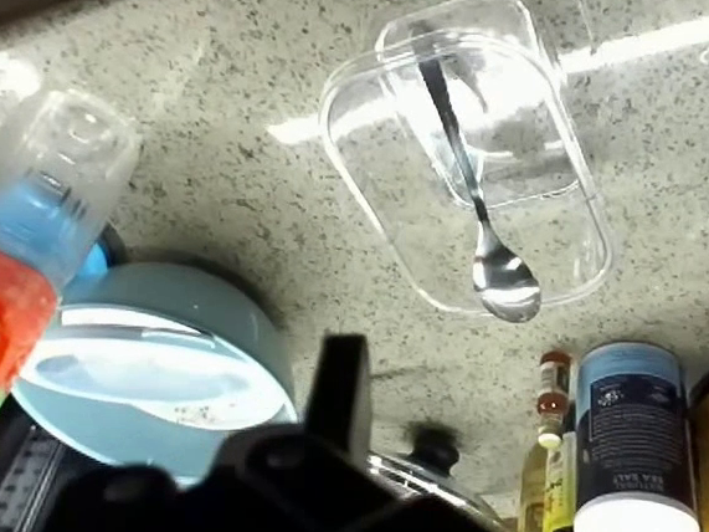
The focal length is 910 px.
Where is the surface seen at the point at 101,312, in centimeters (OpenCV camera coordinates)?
(-16.2, 3.0, 60.9)

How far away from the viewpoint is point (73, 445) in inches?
29.27

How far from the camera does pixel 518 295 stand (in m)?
0.548

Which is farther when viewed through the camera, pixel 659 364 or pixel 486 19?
pixel 659 364

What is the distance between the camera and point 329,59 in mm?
556

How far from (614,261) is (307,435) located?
0.540 m

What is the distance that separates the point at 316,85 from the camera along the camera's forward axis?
57.1cm

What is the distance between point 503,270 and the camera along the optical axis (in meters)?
0.546

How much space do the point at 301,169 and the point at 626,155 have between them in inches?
8.49

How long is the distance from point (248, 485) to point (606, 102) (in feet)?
1.546

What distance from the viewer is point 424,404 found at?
78.8cm

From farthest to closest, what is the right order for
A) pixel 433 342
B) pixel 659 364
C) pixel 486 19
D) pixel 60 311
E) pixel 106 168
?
pixel 433 342 → pixel 659 364 → pixel 60 311 → pixel 106 168 → pixel 486 19

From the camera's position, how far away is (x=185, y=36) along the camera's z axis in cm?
56.5

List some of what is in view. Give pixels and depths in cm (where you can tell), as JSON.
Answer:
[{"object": "clear plastic container", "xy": [394, 218]}, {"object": "dark blue sea salt canister", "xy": [637, 443], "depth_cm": 62.0}, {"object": "metal spoon", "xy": [505, 280], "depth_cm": 54.6}, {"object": "light blue bowl", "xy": [195, 305], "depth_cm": 63.2}]

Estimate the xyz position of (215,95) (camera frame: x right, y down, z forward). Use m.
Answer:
(-0.087, -0.108, 0.593)

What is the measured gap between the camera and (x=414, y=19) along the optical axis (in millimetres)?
525

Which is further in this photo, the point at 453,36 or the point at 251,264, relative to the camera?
the point at 251,264

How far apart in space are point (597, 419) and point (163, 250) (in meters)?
0.349
